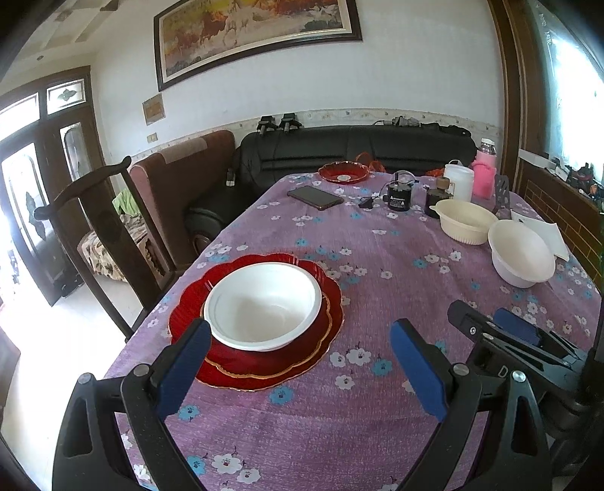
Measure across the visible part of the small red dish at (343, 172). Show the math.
True span ≈ 16.6 cm
Edge pixels: (318, 173), (369, 173)
Span in pixels = 369 - 318 = 51 px
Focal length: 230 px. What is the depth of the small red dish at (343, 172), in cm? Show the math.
Depth = focal length · true span / span in pixels = 230 · 16.6 / 51 = 74.9 cm
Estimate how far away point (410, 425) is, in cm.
15.8
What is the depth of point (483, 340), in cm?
9.7
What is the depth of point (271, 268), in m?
0.303
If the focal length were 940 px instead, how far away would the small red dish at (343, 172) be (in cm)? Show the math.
Depth = focal length · true span / span in pixels = 940 · 16.6 / 51 = 306.0 cm
